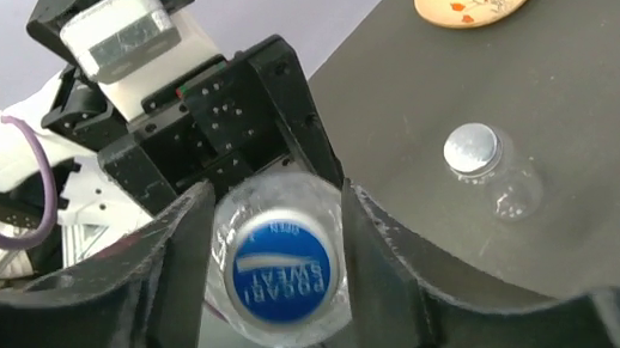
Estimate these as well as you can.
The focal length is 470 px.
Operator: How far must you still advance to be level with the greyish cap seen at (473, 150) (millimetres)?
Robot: 191
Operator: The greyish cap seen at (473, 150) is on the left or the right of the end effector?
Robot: right
